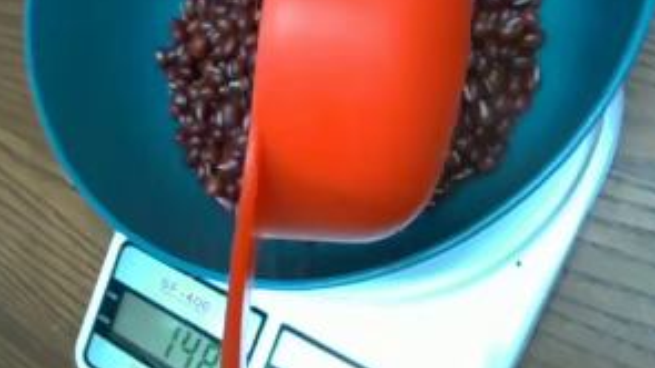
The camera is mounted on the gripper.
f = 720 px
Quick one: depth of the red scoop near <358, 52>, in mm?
~102mm
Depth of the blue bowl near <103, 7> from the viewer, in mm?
~228mm
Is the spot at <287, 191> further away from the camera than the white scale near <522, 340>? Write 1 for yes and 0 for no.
0
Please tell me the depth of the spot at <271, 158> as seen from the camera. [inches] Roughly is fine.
~4in
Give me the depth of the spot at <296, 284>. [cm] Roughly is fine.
~17cm
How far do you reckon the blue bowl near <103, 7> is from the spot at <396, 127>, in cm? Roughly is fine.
~16cm
